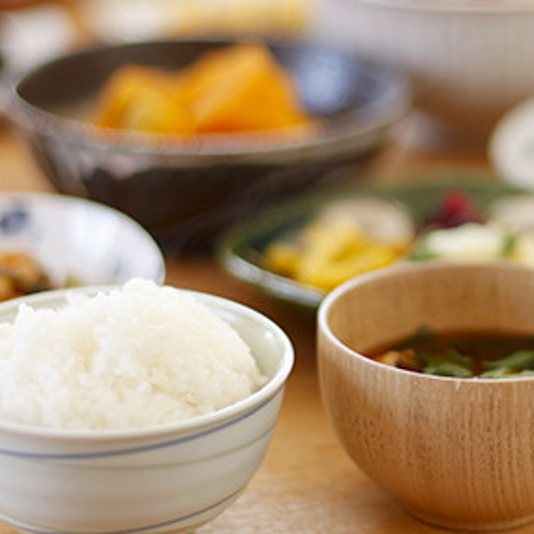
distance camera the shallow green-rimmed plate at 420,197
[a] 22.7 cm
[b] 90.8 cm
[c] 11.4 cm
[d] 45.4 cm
[b]

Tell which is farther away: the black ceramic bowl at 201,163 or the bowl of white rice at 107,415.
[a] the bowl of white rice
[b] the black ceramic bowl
[b]

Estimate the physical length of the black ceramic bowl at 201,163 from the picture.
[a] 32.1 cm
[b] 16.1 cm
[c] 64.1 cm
[b]

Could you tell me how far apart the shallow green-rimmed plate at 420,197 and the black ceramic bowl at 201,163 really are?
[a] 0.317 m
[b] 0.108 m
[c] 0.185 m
[b]

